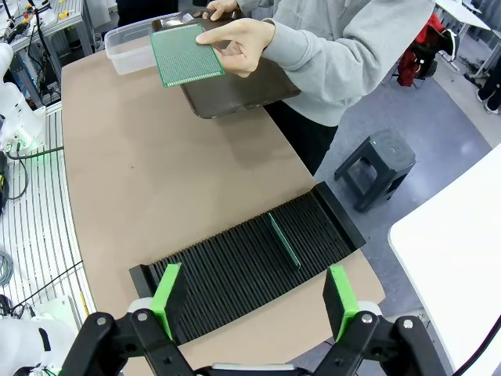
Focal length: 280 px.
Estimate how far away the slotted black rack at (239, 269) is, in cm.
60.4
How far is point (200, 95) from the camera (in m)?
0.582
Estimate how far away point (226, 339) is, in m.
0.513
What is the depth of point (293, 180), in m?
0.704
